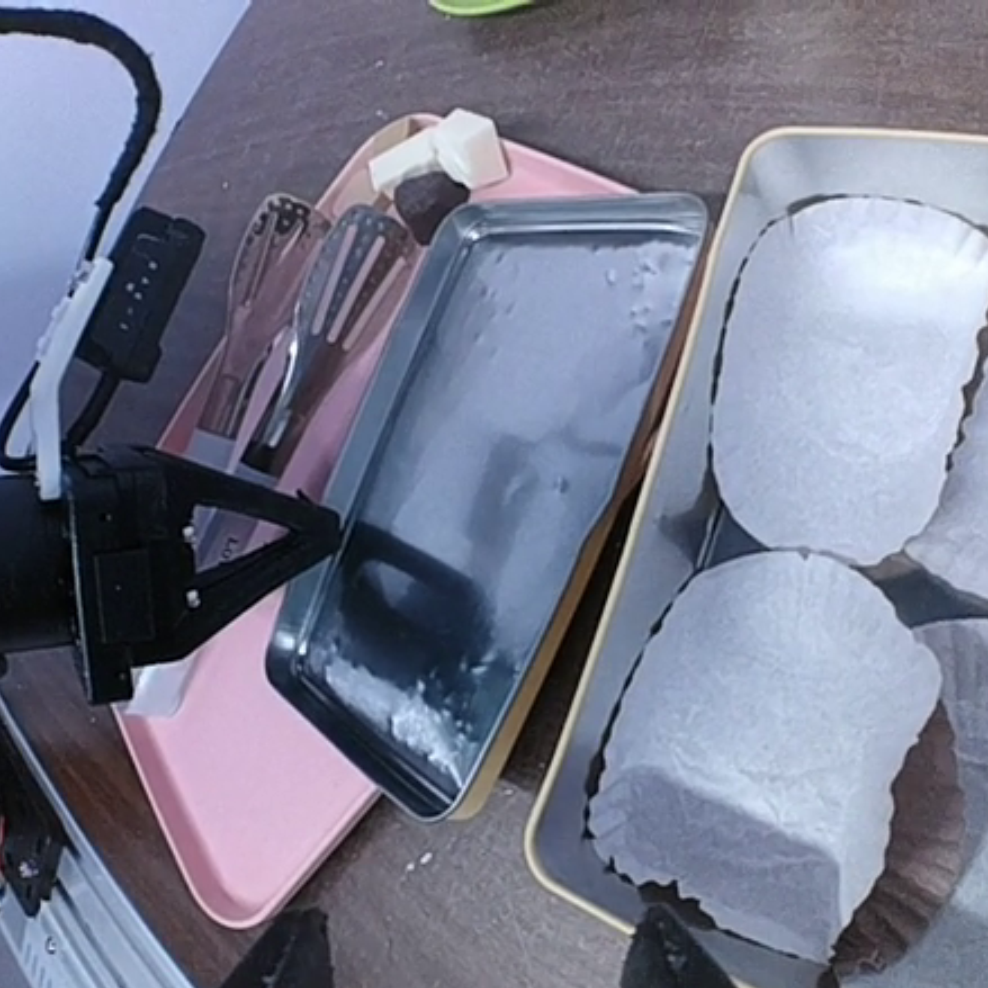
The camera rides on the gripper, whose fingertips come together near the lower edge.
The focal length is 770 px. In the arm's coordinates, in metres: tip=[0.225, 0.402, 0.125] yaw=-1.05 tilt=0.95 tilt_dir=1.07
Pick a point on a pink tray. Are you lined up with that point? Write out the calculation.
Pink tray: at (253, 793)
Spot straight below the gripper: (715, 869)
Error right in the picture ~ -0.182 m
Error up in the picture ~ 0.022 m
Picture right, in the arm's axes = (cos(yaw), sin(yaw)) = (cos(-1.05), sin(-1.05)) = (0.498, -0.867)
Picture up, in the arm's axes = (-sin(yaw), cos(yaw)) = (0.867, 0.498)
Move = error right * picture right + error up * picture up = -0.182 * (0.498, -0.867) + 0.022 * (0.867, 0.498) = (-0.072, 0.169) m
New position = tip + move = (0.225, 0.402) + (-0.072, 0.169) = (0.153, 0.571) m
Distance to move = sqrt((-0.072)**2 + 0.169**2) = 0.184 m
Lined up (within 0.02 m)? 0.184 >= 0.02, so no
